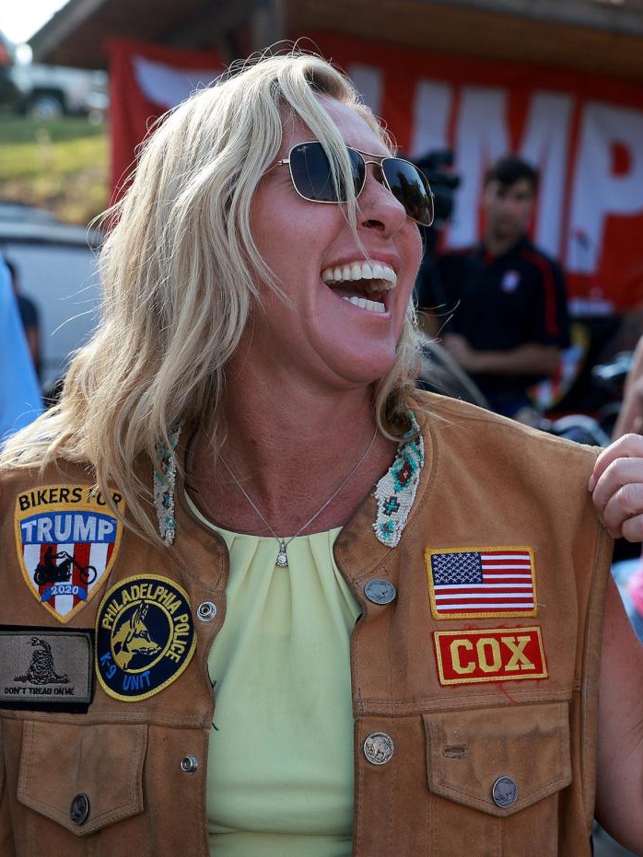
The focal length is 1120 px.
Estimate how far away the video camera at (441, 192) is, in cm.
459.4
